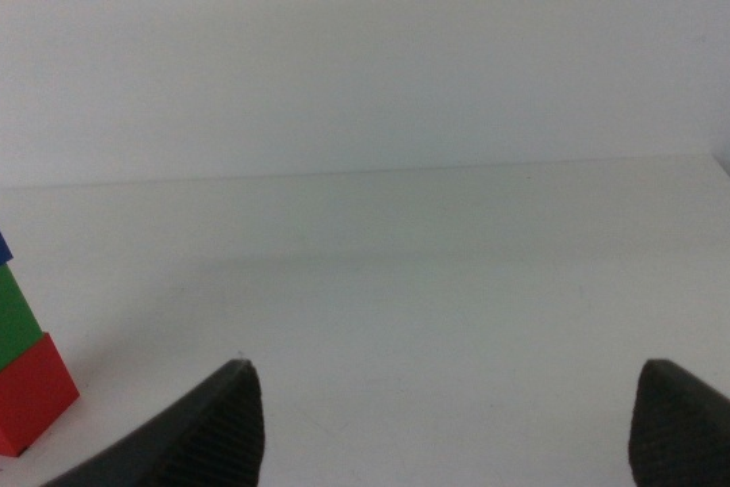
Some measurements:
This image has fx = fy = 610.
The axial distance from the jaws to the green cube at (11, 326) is 20.3 cm.
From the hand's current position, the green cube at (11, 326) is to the left.
